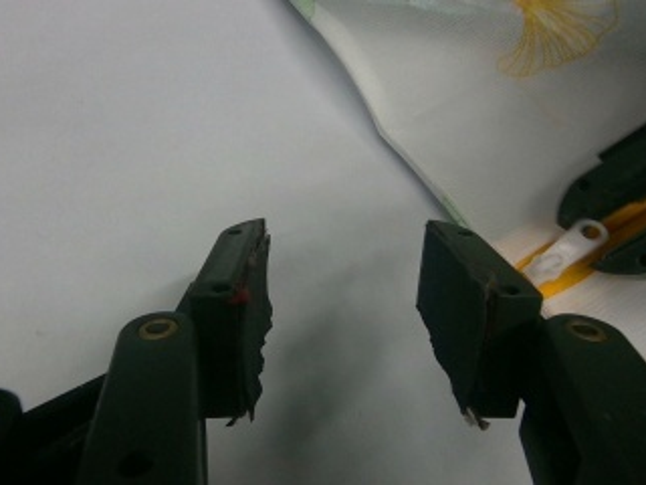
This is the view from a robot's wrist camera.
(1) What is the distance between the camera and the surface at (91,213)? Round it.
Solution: approximately 14 cm
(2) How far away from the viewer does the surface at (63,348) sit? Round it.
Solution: approximately 12 cm
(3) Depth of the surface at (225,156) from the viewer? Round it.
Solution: approximately 15 cm
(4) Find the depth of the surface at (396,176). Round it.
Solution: approximately 15 cm
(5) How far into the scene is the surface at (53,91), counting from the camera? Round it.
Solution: approximately 16 cm
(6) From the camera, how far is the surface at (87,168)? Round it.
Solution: approximately 15 cm
